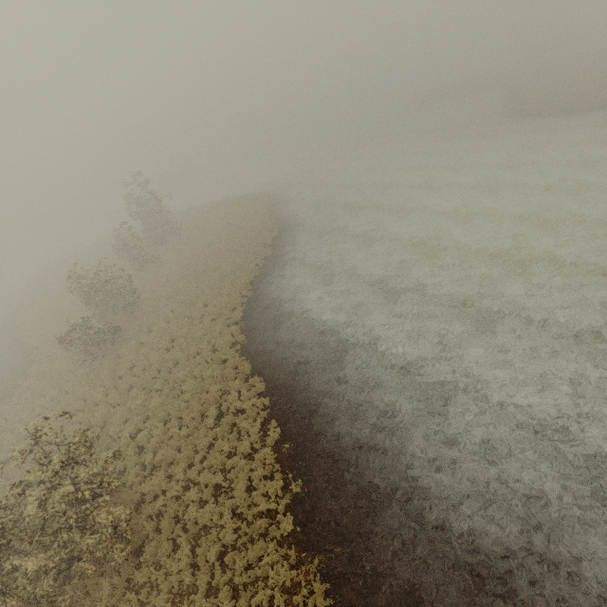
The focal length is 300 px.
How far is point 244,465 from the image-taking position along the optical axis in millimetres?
11867

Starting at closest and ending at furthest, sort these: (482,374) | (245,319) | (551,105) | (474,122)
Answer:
(482,374), (245,319), (551,105), (474,122)

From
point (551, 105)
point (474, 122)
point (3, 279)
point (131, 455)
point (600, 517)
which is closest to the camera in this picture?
point (600, 517)

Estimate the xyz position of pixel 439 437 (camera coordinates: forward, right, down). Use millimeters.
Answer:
(11133, 4992, 4923)

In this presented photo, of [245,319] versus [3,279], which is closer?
[245,319]

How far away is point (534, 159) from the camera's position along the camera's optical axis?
28.2m

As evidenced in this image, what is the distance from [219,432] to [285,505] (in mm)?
4178

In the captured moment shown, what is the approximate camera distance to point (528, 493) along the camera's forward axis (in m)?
9.21

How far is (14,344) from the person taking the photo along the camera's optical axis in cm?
2634

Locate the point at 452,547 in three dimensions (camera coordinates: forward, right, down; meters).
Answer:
(8.67, 4.27, 6.98)

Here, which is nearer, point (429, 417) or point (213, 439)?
point (429, 417)

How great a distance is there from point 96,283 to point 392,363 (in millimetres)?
21431

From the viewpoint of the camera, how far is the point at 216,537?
34.2 ft

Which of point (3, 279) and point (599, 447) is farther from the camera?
point (3, 279)

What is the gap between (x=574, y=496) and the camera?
890cm

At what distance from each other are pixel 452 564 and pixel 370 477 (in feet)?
10.1

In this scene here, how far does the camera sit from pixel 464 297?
16.6 metres

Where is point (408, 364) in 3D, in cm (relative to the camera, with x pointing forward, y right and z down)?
(1401, 484, 282)
